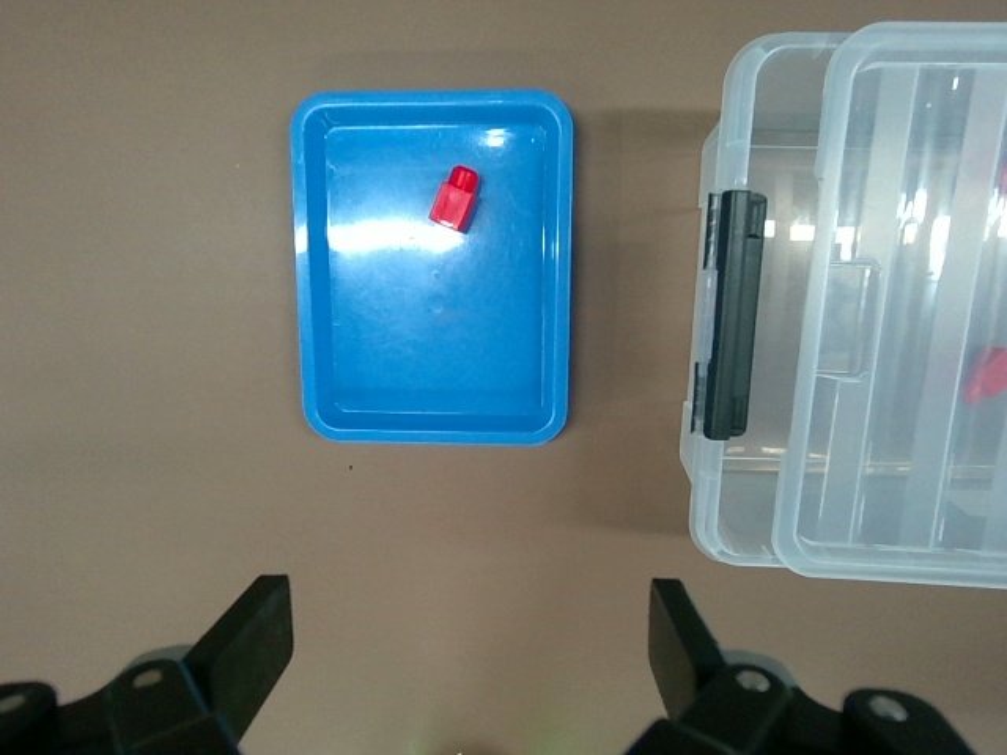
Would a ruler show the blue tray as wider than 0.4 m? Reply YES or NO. NO
